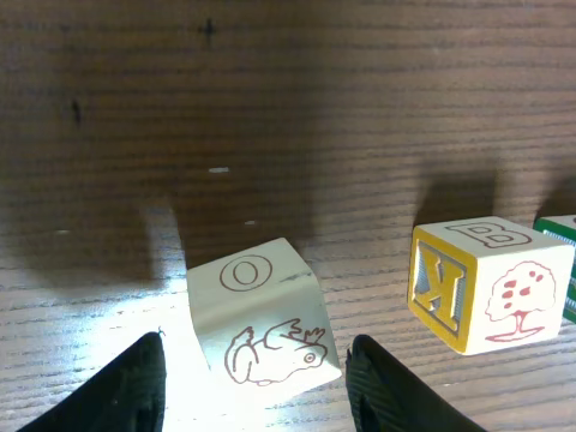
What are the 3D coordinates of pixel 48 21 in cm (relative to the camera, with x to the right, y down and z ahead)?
(-5.5, -4.5, 8.5)

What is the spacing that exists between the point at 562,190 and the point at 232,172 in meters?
0.12

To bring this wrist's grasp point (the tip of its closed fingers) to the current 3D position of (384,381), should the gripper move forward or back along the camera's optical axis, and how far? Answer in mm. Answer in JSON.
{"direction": "back", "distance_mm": 23}

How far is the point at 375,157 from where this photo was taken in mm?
118

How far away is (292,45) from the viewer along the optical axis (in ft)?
0.34

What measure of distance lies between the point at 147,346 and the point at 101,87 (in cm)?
6.2

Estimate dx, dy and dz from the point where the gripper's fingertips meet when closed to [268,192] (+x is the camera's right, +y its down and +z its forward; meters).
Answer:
(0.003, -0.041, 0.017)

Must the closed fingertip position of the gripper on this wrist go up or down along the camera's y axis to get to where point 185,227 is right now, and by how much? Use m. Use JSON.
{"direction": "up", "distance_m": 0.031}

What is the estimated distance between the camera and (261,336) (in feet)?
0.29

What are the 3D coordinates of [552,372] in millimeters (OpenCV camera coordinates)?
(109, 65, 169)

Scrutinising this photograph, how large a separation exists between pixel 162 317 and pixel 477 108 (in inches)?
4.50

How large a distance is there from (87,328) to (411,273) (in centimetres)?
10.2

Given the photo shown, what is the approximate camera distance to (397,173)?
122 mm

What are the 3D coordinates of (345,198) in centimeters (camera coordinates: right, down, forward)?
(1.7, -0.5, 11.9)

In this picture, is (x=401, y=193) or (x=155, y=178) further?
(x=401, y=193)

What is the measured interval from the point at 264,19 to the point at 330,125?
33 millimetres

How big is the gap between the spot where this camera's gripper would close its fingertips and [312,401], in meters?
0.06

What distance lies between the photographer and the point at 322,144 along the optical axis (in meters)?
0.11

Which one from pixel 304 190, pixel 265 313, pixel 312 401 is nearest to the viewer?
pixel 265 313

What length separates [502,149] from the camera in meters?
0.13

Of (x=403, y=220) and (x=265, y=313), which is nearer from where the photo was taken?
(x=265, y=313)

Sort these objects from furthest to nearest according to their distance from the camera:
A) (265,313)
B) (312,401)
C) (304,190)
(312,401)
(304,190)
(265,313)

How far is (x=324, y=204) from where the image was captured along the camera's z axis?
118 millimetres

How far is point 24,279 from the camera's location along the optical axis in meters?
0.10

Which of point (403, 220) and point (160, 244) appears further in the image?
point (403, 220)

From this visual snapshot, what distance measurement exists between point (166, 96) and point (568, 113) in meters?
0.13

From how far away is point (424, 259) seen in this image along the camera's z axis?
0.12m
